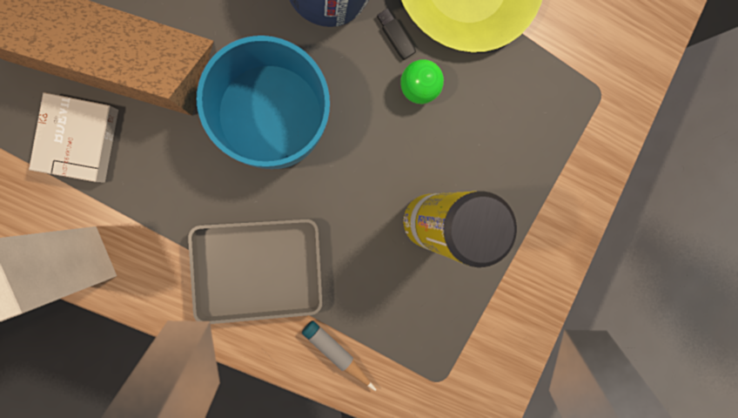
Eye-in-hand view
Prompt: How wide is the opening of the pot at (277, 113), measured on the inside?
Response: 0.095 m

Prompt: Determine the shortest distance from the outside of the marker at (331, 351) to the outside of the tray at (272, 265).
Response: 0.009 m

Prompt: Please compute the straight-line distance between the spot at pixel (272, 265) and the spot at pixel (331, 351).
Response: 0.097 m

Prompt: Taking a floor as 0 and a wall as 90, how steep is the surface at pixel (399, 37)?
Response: 1 deg

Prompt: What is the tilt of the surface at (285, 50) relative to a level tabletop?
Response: 89 deg

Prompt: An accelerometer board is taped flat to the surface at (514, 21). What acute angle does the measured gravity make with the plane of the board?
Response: 68 deg

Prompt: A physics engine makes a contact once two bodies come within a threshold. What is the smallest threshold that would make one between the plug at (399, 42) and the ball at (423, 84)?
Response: 0.012 m

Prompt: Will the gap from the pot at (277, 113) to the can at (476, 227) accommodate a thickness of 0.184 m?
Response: nope

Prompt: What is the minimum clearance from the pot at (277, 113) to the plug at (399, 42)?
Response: 0.085 m

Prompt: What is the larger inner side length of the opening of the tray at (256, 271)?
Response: 0.108 m

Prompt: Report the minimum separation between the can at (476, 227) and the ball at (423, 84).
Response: 0.085 m

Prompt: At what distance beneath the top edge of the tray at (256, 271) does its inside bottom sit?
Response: 0.017 m

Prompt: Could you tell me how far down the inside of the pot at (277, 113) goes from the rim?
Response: 0.058 m

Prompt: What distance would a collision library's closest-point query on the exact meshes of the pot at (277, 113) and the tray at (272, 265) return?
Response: 0.047 m

